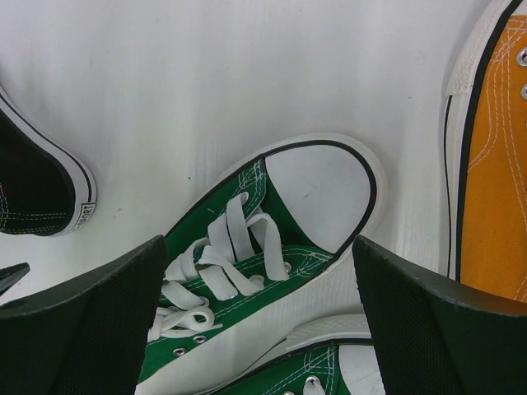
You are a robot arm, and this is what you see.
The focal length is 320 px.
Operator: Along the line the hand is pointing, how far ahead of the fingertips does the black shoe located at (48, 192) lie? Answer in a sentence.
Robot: Along where the gripper points, the separation between its tips and the black shoe located at (48, 192) is 0.072 m.
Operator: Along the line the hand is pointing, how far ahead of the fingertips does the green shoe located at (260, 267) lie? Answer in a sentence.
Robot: Along where the gripper points, the separation between its tips and the green shoe located at (260, 267) is 0.007 m.
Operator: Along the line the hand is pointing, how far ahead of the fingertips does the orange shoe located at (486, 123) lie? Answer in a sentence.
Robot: Along where the gripper points, the separation between its tips and the orange shoe located at (486, 123) is 0.058 m.
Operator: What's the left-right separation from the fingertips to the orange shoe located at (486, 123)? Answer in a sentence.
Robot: Centering the tool tip on the orange shoe located at (486, 123) calls for a sideways translation of 0.121 m to the right.
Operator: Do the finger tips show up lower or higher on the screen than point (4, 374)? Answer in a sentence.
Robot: The finger tips are higher in the photo.
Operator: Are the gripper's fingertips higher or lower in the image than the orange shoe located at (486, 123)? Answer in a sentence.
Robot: In the image, the gripper's fingertips appear lower than the orange shoe located at (486, 123).
